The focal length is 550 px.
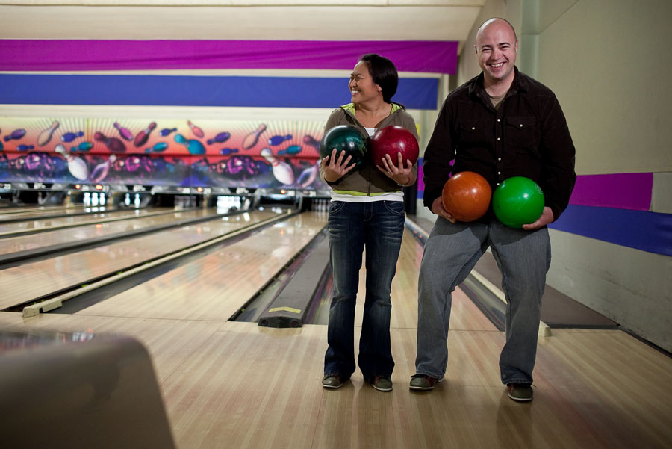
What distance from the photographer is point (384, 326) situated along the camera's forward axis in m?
1.92

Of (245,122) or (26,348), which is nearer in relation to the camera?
(26,348)

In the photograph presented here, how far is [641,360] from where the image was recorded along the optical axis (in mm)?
2320

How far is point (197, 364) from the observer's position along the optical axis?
2162 millimetres

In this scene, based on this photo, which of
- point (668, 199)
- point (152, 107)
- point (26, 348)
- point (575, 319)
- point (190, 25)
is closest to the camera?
point (26, 348)

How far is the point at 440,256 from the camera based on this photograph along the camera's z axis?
6.13 feet

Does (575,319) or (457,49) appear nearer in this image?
(575,319)

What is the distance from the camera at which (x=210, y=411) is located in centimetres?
173

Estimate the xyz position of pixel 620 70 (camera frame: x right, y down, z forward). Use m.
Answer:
(1.52, -0.82, 2.95)

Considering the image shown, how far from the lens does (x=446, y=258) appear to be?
1866 millimetres

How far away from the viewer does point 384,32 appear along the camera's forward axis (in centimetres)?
588

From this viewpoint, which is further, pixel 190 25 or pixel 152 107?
pixel 152 107

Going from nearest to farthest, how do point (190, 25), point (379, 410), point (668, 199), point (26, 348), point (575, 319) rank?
point (26, 348) → point (379, 410) → point (668, 199) → point (575, 319) → point (190, 25)

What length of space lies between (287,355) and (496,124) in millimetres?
1253

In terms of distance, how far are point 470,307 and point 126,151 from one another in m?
9.72

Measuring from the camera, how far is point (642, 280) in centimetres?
268

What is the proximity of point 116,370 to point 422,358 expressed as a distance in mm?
1377

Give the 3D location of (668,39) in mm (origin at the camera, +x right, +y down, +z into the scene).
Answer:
(1505, -835, 2492)

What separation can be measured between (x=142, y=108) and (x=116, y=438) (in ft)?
34.4

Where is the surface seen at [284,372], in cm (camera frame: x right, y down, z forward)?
(-20, 57, 211)

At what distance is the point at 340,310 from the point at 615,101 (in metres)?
2.10

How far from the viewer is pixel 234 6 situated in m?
5.29

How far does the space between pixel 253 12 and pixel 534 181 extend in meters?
4.45
